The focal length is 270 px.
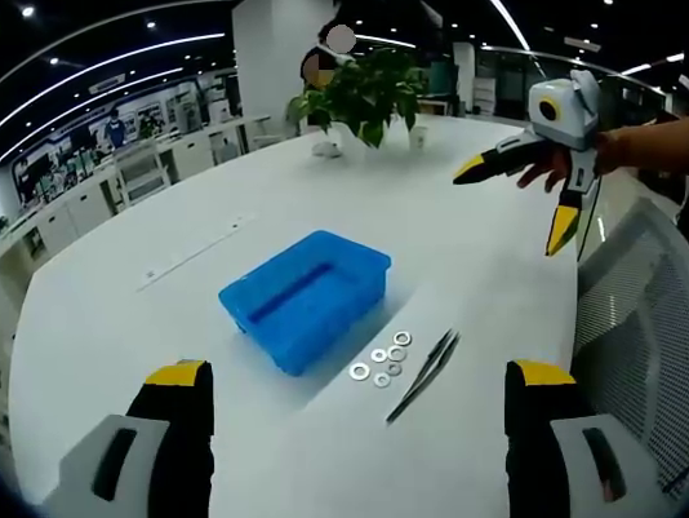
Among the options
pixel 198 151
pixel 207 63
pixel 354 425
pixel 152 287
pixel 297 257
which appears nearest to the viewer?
pixel 354 425

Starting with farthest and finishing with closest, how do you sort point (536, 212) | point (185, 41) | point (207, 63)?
point (207, 63) > point (185, 41) > point (536, 212)

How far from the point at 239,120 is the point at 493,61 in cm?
510.4

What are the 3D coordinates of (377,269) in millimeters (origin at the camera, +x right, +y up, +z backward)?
(36, -11, -294)

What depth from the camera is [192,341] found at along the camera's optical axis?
289mm

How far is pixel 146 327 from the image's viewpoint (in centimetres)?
30.7

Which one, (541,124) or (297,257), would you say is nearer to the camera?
(541,124)

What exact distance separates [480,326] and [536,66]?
6.325m

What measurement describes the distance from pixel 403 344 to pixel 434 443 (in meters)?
0.112

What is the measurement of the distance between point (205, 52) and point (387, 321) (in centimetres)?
600.1

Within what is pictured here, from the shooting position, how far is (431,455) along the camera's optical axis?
0.562 feet

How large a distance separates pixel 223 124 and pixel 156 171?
1066 millimetres

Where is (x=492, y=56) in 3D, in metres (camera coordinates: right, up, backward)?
(3.036, 4.170, -3.841)

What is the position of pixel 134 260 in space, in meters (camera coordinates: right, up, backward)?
(-0.449, -0.010, -0.455)

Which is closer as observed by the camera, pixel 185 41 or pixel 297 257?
pixel 297 257

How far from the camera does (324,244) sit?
369mm

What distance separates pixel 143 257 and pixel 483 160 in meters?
0.616

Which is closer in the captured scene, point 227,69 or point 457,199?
point 457,199

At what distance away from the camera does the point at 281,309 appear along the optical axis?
32.4 centimetres

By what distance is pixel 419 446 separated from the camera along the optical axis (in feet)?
0.590

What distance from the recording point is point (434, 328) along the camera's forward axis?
0.280 meters

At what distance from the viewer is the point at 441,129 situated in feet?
3.882

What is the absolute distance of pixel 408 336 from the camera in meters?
0.277
